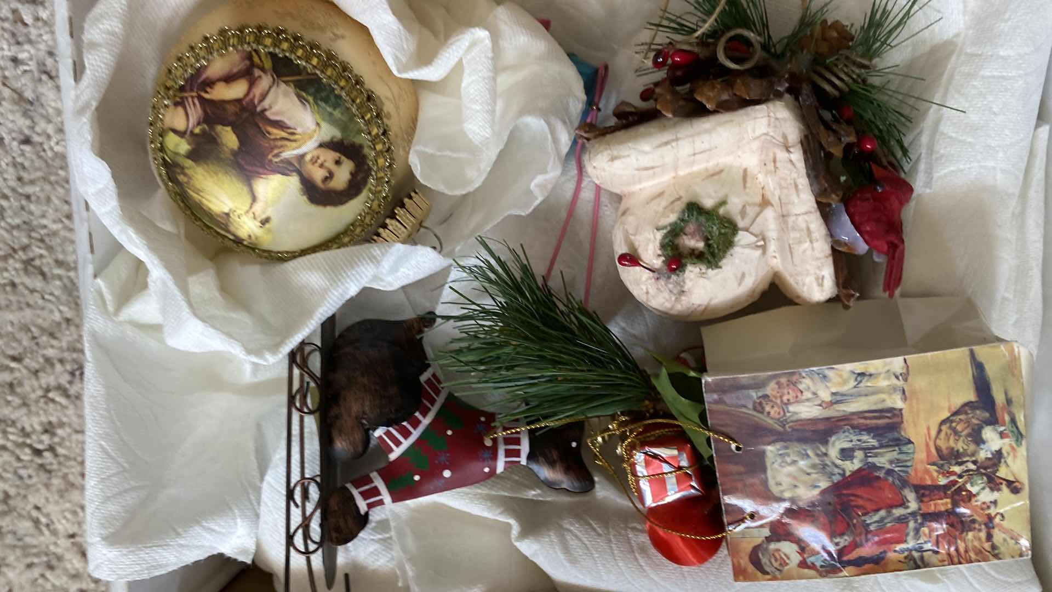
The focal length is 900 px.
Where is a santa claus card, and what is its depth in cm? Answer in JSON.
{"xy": [875, 462], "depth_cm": 24.5}
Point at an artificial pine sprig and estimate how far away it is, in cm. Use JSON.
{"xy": [538, 346], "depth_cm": 27.1}
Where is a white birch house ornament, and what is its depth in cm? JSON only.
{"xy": [728, 188], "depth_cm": 25.4}
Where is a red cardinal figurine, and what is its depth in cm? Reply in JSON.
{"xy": [882, 220], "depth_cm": 24.3}
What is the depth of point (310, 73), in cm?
24.5
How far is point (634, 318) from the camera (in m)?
0.310
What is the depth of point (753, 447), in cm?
24.9
